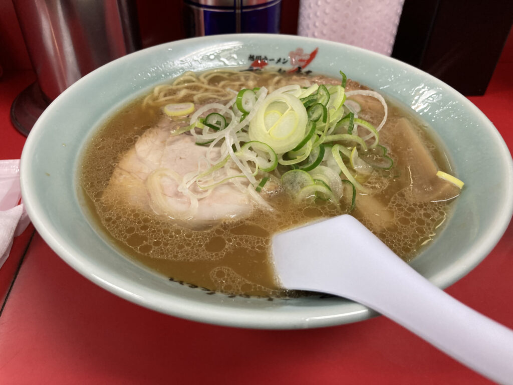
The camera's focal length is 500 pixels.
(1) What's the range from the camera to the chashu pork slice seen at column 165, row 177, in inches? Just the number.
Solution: 8.5
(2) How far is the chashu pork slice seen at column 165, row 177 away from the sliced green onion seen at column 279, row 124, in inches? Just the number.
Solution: 2.2
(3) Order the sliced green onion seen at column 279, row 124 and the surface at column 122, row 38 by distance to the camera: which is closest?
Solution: sliced green onion seen at column 279, row 124
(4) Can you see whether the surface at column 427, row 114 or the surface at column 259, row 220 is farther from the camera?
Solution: surface at column 427, row 114
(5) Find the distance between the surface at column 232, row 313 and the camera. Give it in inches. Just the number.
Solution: 5.7
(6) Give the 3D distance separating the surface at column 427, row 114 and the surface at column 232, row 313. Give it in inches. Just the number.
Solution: 6.1
